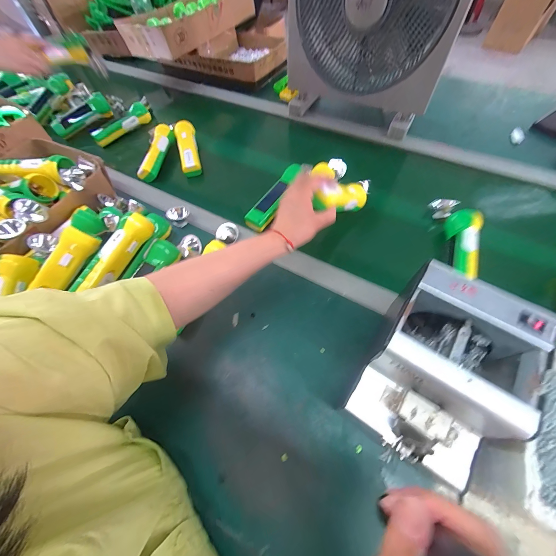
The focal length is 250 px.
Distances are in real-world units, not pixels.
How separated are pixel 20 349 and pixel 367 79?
0.772 metres

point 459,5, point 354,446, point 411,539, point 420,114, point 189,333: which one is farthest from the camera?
point 420,114

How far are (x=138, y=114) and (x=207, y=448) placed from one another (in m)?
0.841

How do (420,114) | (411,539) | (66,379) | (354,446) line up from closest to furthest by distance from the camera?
(411,539) → (66,379) → (354,446) → (420,114)

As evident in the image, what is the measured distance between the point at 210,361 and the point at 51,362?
208mm

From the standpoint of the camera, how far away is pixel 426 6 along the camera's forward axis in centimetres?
47.4

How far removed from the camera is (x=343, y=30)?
55.2 centimetres

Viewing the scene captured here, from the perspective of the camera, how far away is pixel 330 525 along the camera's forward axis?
0.278 metres

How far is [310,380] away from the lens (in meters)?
0.356

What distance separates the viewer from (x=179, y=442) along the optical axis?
323mm

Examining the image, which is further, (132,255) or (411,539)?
(132,255)

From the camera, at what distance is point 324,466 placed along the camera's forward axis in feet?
1.010

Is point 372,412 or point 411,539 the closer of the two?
point 411,539

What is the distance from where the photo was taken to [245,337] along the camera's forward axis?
39.7cm

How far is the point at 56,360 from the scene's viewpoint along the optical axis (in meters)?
0.196

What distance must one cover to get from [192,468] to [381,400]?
24.6 cm

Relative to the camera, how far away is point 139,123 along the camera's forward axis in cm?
71.6

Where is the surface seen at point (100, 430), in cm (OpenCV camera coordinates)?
(-16.8, 14.5, 23.7)

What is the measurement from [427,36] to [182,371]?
0.774 metres

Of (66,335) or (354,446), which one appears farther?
(354,446)

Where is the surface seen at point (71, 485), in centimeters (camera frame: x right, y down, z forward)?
(-15.8, 15.9, 19.1)

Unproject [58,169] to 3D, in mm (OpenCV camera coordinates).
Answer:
(-412, -203, 468)

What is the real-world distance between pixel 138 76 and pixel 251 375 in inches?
46.57
